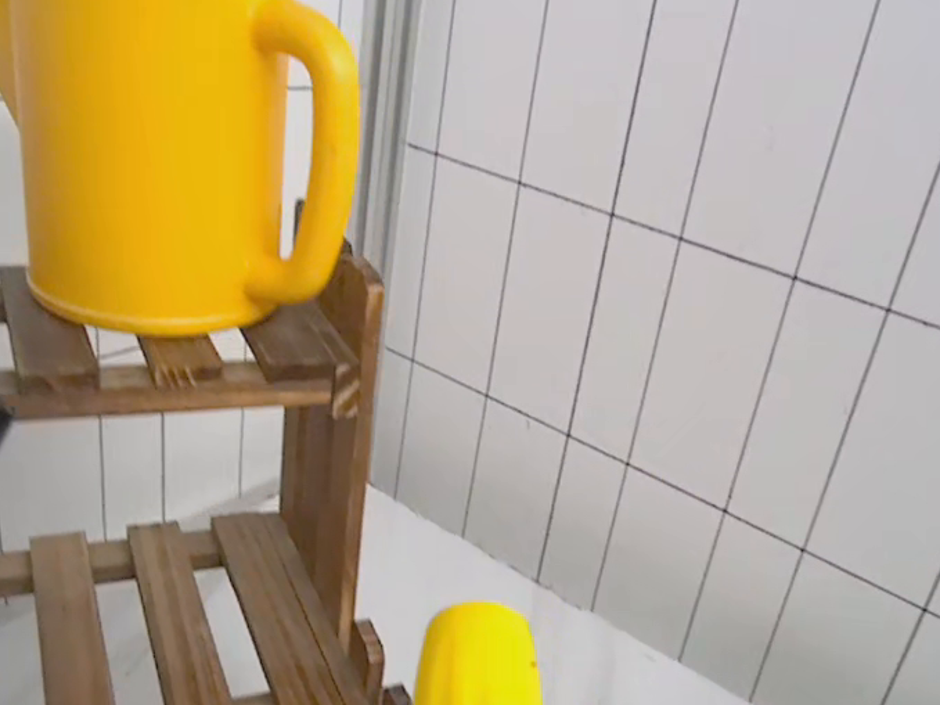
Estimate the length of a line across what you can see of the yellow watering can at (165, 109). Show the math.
True size ≈ 11.4 cm
Edges: (21, 150), (354, 56)
Size in the image = √((354 - 21)² + (150 - 56)²) = 346 px
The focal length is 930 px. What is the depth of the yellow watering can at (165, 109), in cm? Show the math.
Depth = focal length · true size / size in the image = 930 · 11.4 / 346 = 30.6 cm
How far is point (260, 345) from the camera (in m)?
0.33
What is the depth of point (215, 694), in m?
0.35
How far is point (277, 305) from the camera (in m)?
0.34
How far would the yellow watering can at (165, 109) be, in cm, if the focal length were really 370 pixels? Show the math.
Depth = focal length · true size / size in the image = 370 · 11.4 / 346 = 12.2 cm
